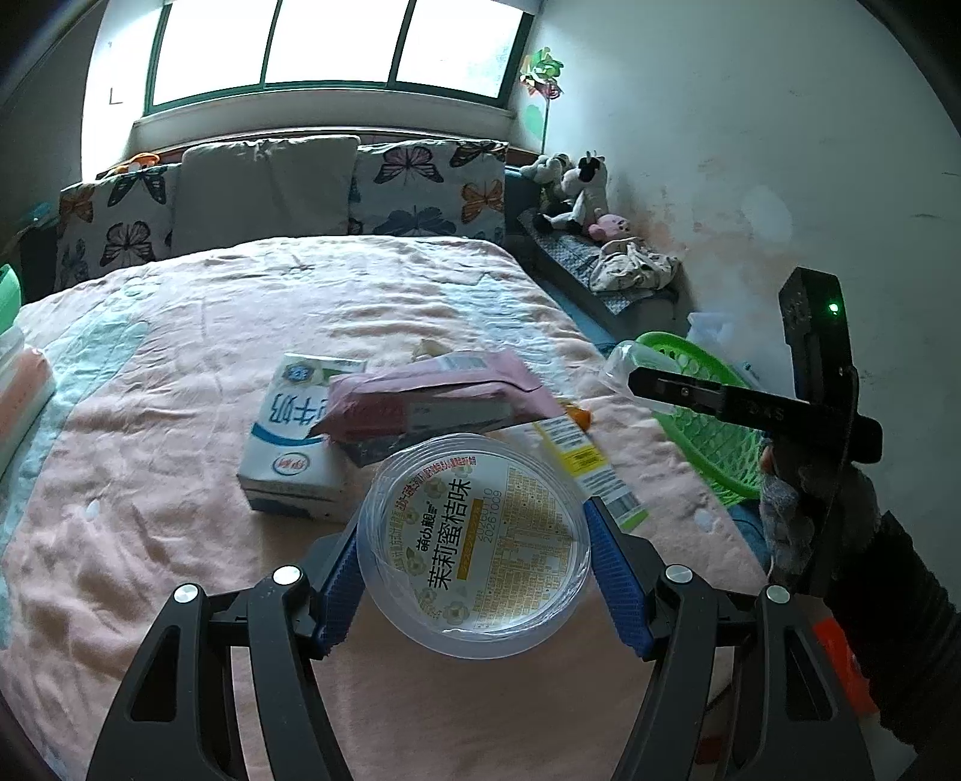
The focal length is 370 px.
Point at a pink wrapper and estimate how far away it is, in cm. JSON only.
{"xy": [455, 392], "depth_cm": 18.7}
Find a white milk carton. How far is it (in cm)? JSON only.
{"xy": [288, 473], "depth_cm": 17.8}
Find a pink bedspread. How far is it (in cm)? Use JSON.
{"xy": [195, 375], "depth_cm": 25.7}
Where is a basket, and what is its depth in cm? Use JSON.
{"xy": [722, 451], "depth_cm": 49.4}
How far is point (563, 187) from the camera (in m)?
1.214
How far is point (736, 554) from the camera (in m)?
0.249
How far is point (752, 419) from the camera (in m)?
0.153
